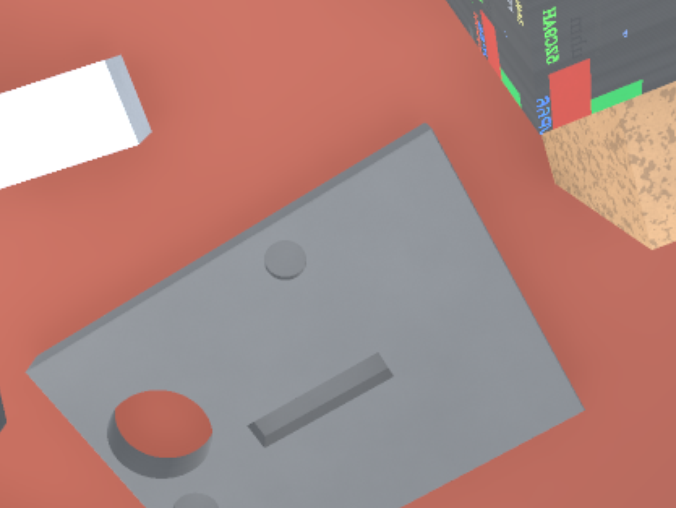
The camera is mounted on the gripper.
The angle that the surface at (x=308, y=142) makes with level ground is 0 deg.
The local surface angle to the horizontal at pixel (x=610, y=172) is 90 deg.
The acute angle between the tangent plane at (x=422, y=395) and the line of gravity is 90 deg.
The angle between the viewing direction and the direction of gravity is 20 deg.
